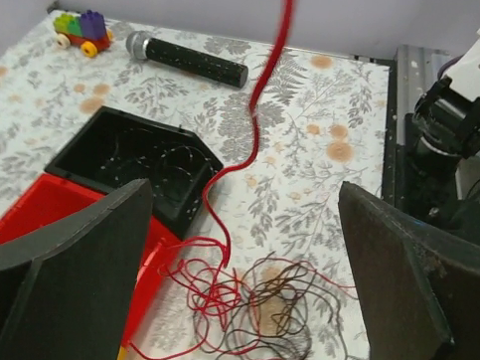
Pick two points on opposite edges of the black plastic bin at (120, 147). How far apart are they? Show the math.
Physical span ≈ 17.4 cm
Edges: (79, 132), (201, 192)
Span in the image = √((201 − 79)² + (192 − 132)²) = 136 px
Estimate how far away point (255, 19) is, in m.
0.781
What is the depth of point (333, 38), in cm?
77.0
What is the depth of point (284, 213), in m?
0.512
